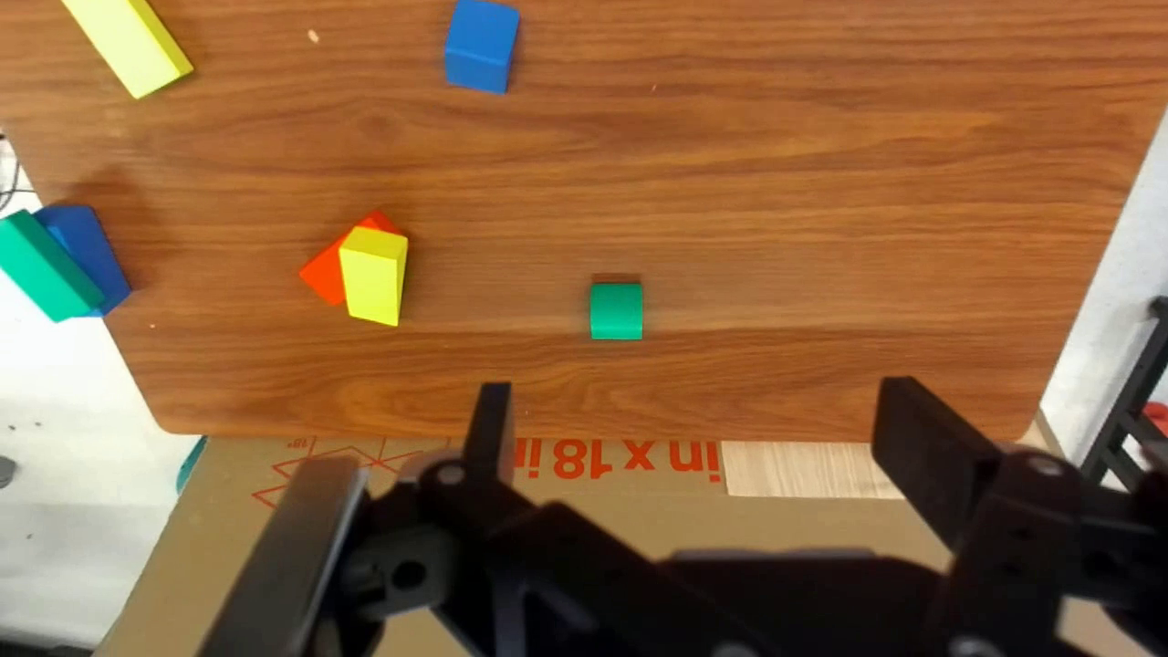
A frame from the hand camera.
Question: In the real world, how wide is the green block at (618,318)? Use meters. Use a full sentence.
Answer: The physical width of the green block at (618,318) comes out to 0.029 m.

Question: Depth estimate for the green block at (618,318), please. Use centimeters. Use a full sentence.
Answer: From the lens, the green block at (618,318) is about 37.5 cm away.

